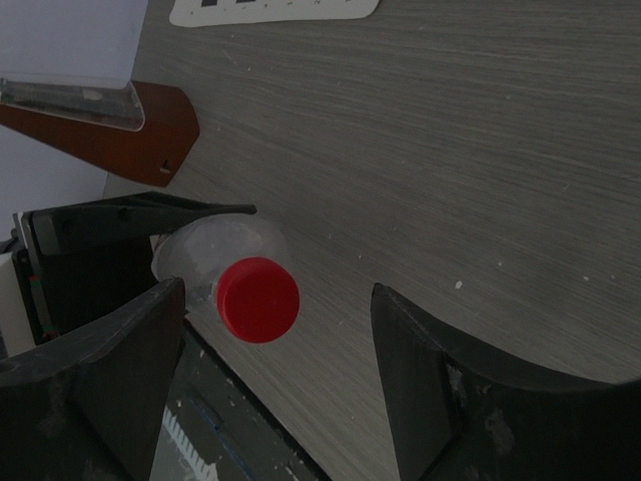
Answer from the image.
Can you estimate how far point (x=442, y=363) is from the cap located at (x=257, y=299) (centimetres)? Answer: 9.2 cm
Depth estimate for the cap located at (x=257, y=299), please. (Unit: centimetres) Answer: 16.2 cm
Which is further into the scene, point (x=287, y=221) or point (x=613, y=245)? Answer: point (x=287, y=221)
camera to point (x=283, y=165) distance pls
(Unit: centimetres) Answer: 40.4 cm
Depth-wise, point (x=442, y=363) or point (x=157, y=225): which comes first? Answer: point (x=442, y=363)
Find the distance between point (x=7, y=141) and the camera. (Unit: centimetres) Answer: 61.7 cm
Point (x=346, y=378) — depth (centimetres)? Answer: 34.4 cm
